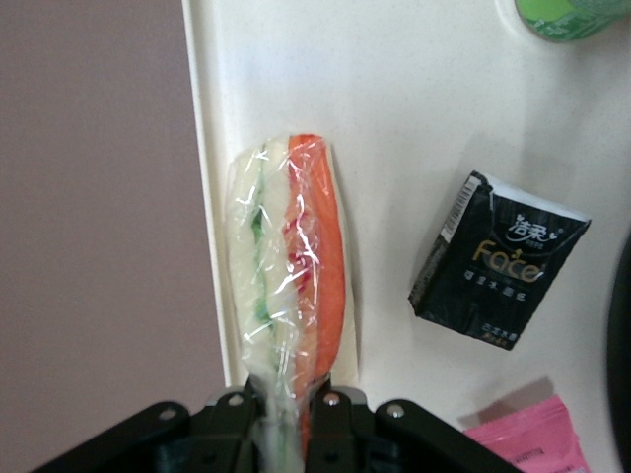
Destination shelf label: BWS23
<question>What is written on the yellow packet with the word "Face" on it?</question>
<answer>The "Face" packet is black, not yellow.</answer>
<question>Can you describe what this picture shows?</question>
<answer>A black gripper is at a sandwich in clear wrapping on a white surface, with a black tissue pack and a pink packet nearby.</answer>
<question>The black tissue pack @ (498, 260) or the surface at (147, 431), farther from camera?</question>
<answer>The black tissue pack @ (498, 260).</answer>
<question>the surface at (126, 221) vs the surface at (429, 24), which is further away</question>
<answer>The surface at (126, 221).</answer>
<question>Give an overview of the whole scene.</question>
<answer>A white tray-like surface with a raised edge holds a plastic-wrapped sandwich, a black packet labelled "Face", and a partly visible pink packet. A green object peeks in at the top right, and a plain brownish-grey surface lies to the left. Black gripper jaws reach in from the bottom edge.</answer>
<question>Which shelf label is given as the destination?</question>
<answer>BWS23</answer>
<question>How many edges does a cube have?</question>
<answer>12 edges</answer>
